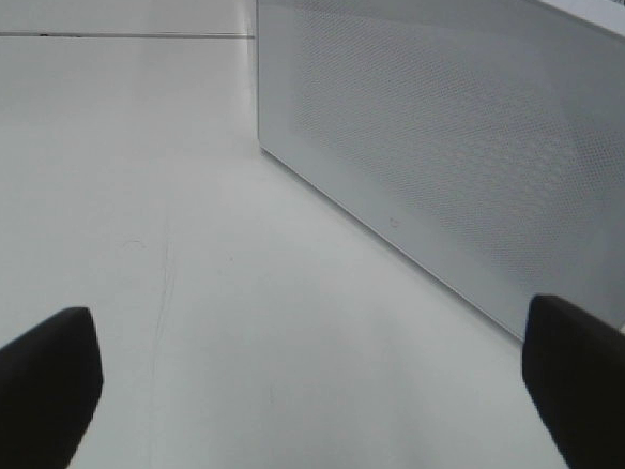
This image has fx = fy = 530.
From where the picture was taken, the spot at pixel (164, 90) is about 61.6 centimeters away.
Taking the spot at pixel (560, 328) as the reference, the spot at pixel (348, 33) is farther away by 26.4 centimeters.
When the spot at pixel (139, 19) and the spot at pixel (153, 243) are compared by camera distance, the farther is the spot at pixel (139, 19).
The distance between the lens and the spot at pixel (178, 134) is 56.8 centimeters.
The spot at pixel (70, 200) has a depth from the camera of 49.9 centimeters.
